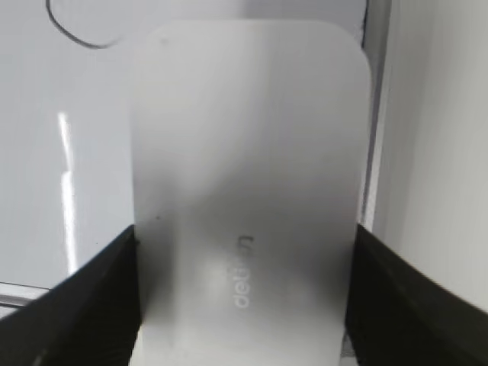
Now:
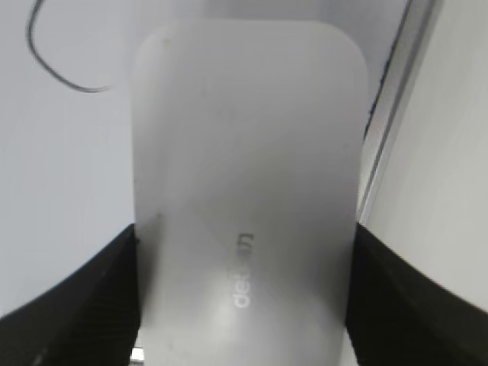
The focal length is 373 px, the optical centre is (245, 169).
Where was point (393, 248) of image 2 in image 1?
[427, 177]
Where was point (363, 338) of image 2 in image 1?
on the gripper
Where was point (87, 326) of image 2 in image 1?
on the gripper
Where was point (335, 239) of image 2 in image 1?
moved
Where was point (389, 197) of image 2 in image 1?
[413, 119]
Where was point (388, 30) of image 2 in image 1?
out of view
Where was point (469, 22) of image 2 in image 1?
out of view
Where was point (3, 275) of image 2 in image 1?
[51, 230]
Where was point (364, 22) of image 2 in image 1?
out of view
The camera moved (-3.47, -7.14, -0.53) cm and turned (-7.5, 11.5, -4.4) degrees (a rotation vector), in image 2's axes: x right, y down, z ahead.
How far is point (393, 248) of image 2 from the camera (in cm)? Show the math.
Match in image 1: (427, 177)
Lens distortion: small
Corrected for the turn = (427, 177) rotated by (7.5, -11.5, 4.4) degrees = (343, 139)
Disparity in y = 139 - 248 = -109 px
Pixels from centre = 139 - 169 = -30 px
Depth = (focal length × move down - pixels from centre × move ahead) / disparity = (373 × (-7.14) - (-30) × (-0.53)) / (-109) = (-2663.22 - 15.9) / (-109) = -2679.12 / (-109) = 24.6 cm
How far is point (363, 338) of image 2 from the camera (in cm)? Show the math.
Match in image 1: it moves with the camera, so can't triangulate
Depth ≈ 9.7 cm
